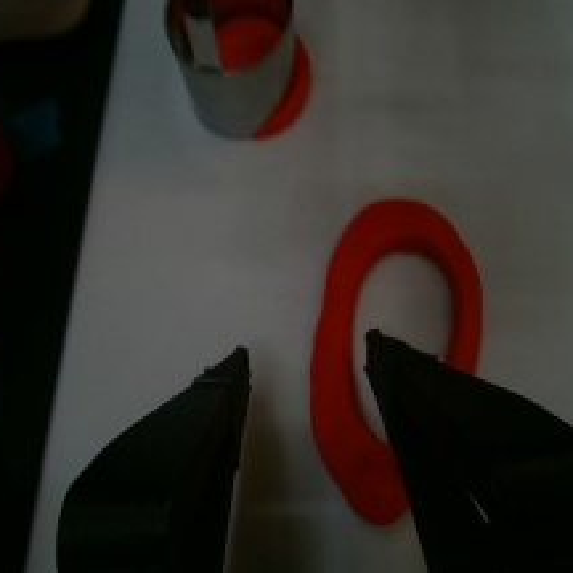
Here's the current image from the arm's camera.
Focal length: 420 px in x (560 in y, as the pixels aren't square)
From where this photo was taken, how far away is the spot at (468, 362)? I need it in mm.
Around 163 mm
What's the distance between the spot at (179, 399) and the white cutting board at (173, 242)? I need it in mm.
Around 108 mm
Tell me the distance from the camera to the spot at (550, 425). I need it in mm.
Around 77 mm
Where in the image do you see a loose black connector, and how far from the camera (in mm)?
Not in view
